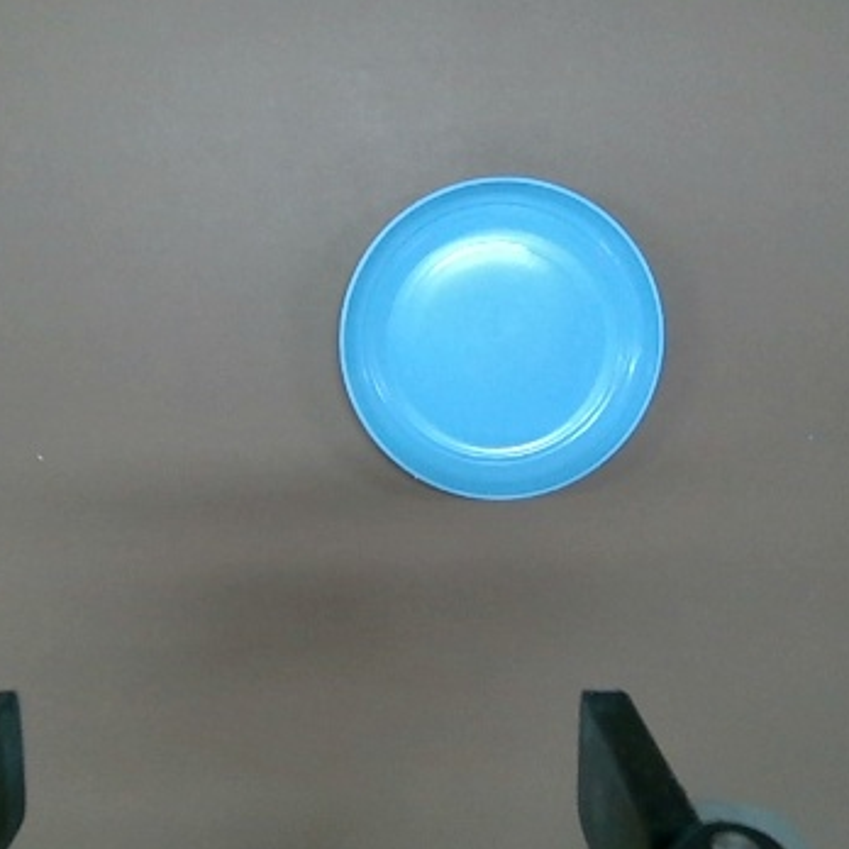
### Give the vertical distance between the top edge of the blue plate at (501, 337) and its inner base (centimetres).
1.6

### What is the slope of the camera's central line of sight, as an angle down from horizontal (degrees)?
80

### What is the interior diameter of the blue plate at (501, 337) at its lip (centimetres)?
18.3

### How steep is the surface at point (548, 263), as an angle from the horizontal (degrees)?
4

